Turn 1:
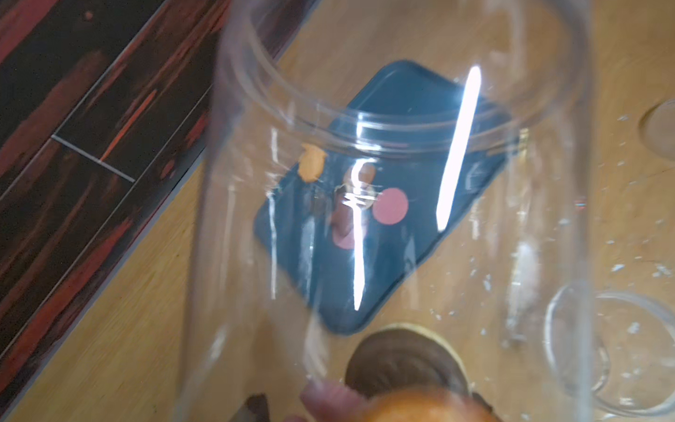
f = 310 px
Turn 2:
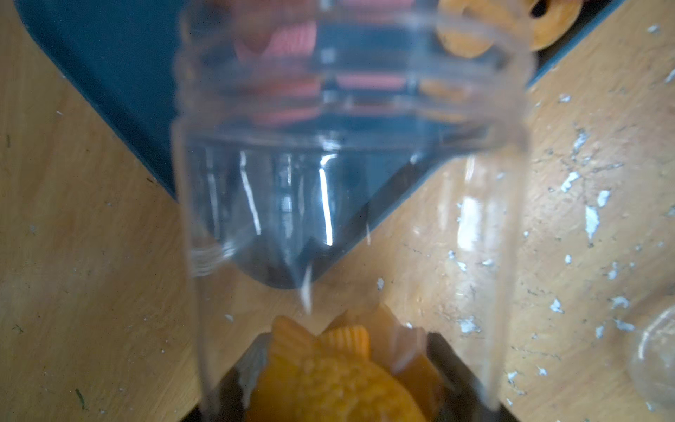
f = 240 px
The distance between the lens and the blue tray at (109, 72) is 12.8 cm.
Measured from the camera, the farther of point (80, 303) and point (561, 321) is point (80, 303).
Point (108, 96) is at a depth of 13.0 cm.
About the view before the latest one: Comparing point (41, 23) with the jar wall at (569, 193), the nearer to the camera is the jar wall at (569, 193).
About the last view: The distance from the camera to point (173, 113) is 12.7 cm.
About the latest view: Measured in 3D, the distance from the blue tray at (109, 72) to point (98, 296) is 14.1 cm.
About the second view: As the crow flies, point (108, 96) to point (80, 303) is 14.4 cm.
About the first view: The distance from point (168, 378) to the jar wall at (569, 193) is 49.6 cm.
